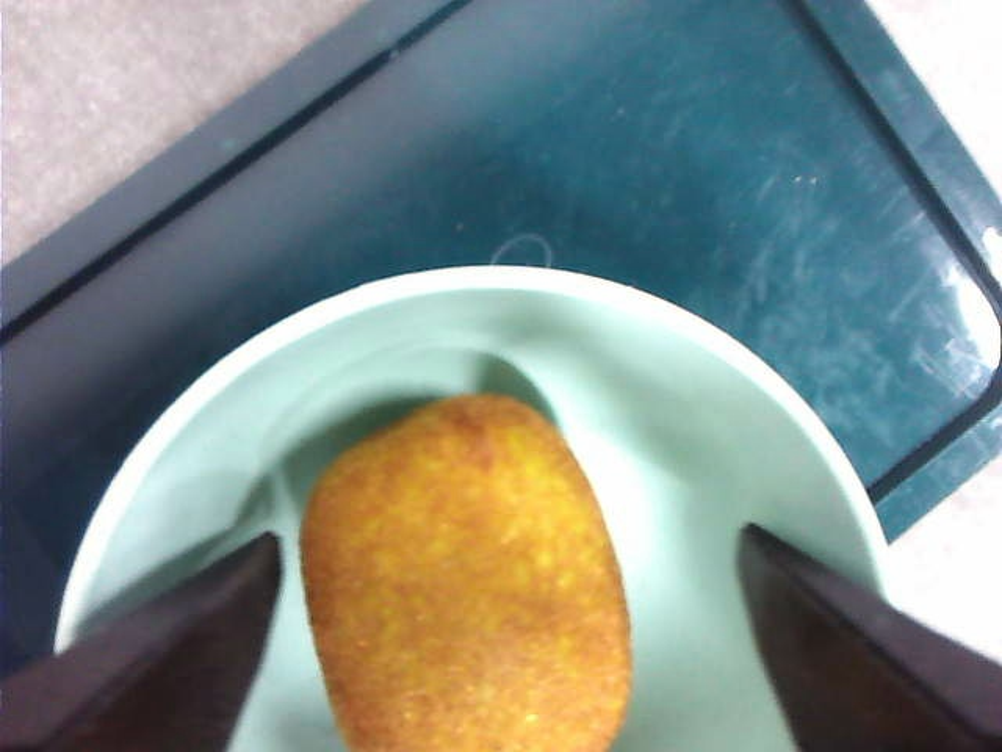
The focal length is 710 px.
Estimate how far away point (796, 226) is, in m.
0.164
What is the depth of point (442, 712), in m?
0.111
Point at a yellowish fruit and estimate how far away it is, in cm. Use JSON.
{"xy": [467, 575], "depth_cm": 11.1}
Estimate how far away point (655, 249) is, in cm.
16.2
